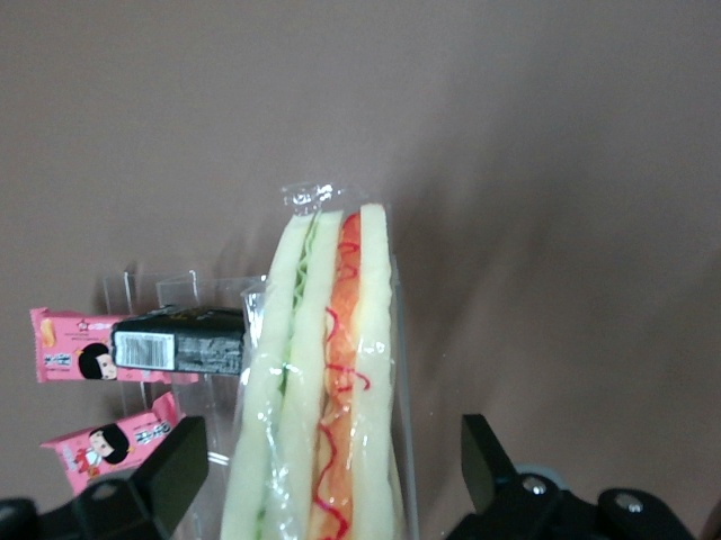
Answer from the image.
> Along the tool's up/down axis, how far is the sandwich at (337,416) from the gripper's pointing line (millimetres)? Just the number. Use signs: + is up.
+7
